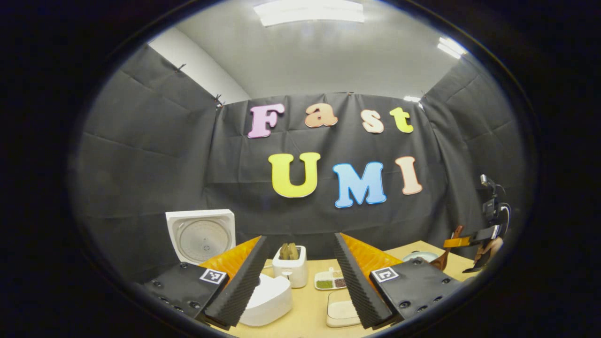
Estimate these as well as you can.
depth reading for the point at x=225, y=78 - 74.1 in
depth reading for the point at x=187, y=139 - 33.3 in
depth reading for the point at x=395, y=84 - 70.8 in
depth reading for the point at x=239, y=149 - 42.5 in
